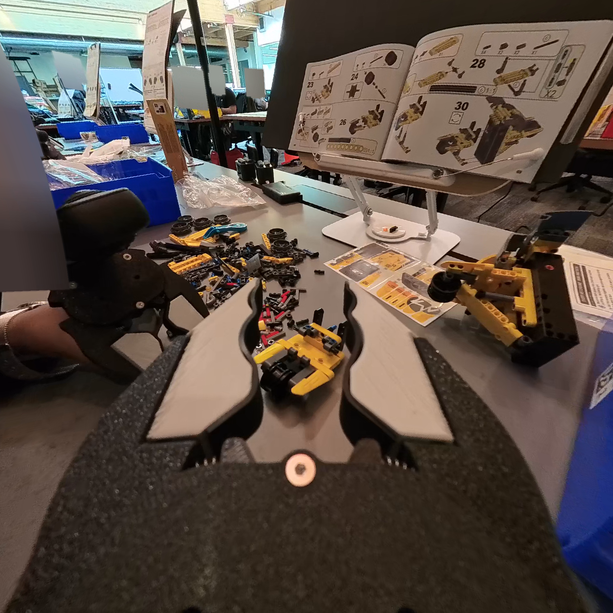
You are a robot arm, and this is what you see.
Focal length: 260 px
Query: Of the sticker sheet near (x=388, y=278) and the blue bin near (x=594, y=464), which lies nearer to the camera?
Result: the blue bin
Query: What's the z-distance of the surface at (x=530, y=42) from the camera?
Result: approximately 0.245 m
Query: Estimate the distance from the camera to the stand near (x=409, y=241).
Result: approximately 0.475 m
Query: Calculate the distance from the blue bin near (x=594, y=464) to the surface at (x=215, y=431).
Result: approximately 0.229 m
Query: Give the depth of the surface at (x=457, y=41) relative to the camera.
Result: approximately 0.273 m
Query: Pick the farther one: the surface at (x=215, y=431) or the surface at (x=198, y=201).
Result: the surface at (x=198, y=201)
